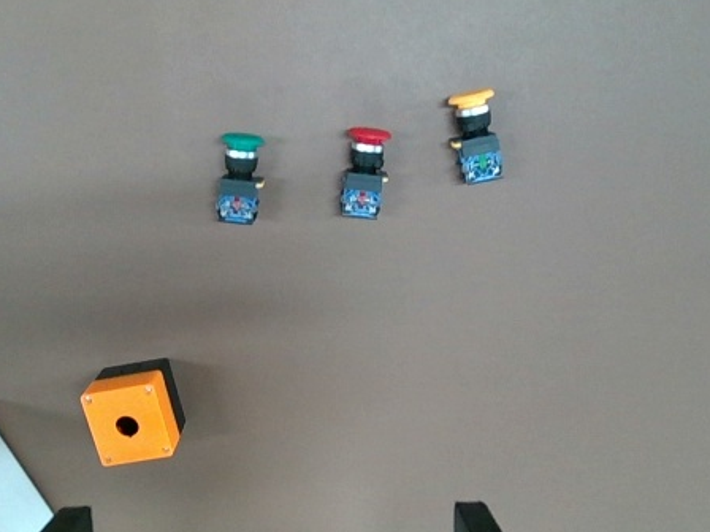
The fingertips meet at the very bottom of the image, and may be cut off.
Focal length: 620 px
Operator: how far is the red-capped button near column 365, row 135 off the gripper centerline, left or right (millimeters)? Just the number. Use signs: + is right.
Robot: 59
